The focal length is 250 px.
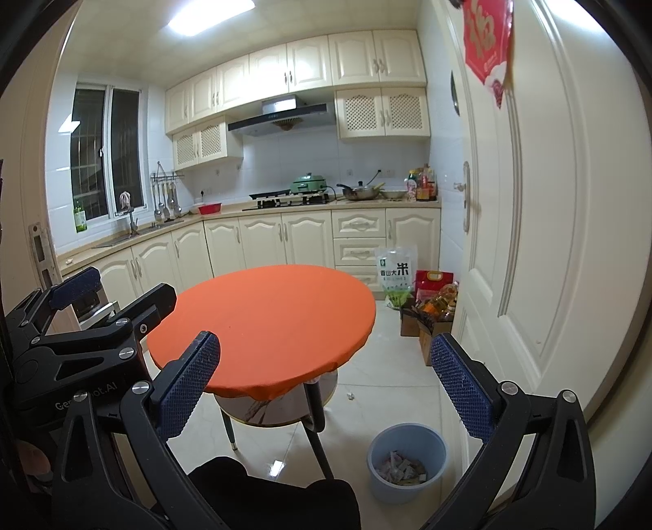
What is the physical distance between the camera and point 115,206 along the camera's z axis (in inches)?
63.64

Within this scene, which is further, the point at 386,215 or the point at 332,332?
the point at 386,215

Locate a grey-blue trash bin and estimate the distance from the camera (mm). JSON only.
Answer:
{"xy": [407, 462], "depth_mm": 635}

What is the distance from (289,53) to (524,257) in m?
2.327

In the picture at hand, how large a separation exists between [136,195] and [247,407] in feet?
7.552

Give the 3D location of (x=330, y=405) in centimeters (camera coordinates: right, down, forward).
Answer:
(3.7, 67.2, 104.5)

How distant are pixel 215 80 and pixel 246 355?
100.95 inches

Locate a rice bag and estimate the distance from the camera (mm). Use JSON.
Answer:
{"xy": [395, 273], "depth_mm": 1771}

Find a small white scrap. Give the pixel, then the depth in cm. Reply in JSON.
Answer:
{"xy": [350, 395], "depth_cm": 110.1}

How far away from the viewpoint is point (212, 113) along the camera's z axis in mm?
1912

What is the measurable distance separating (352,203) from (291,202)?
0.552 meters

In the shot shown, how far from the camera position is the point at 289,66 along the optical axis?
1.677 metres

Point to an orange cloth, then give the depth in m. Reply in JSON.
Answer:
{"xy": [265, 322], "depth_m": 0.511}

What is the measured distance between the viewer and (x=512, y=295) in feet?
1.463

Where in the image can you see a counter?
(234,209)

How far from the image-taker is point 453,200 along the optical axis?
1340mm

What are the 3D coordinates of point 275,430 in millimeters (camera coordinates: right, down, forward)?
(-206, 735, 905)

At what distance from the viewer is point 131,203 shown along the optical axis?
1805 mm

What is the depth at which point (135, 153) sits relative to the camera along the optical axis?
1.759 m

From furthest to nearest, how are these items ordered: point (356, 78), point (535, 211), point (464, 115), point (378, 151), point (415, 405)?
point (378, 151) → point (356, 78) → point (415, 405) → point (464, 115) → point (535, 211)

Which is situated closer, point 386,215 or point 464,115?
point 464,115

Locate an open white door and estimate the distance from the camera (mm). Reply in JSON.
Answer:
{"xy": [529, 244], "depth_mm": 368}

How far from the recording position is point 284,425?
50.2cm
